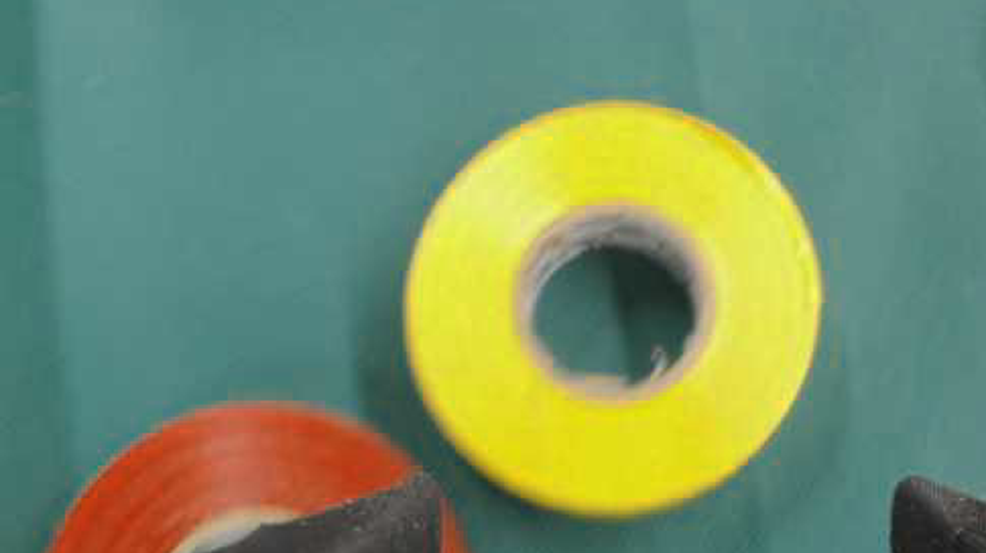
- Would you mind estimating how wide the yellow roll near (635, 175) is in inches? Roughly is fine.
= 3
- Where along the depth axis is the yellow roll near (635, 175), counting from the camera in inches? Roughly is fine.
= 9
